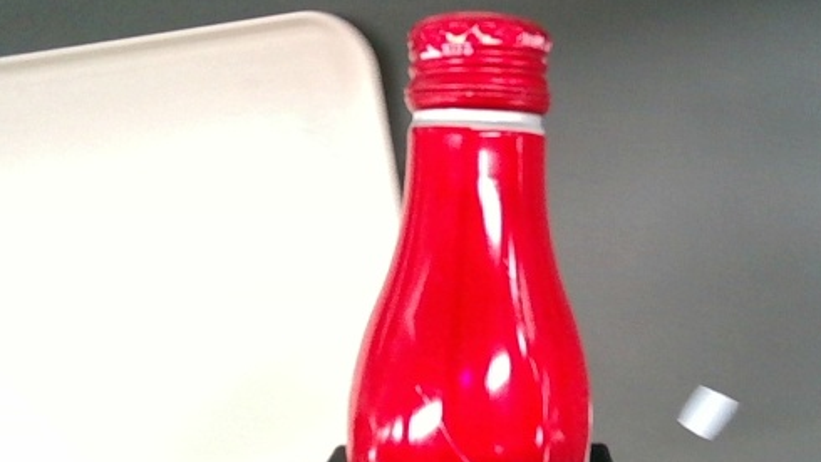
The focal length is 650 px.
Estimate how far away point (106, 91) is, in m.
0.35
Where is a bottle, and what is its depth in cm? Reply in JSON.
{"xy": [471, 414], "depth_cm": 12.1}
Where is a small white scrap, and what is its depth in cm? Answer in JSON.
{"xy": [709, 409], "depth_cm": 38.6}
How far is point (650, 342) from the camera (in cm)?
37.8
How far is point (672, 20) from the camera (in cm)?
34.3
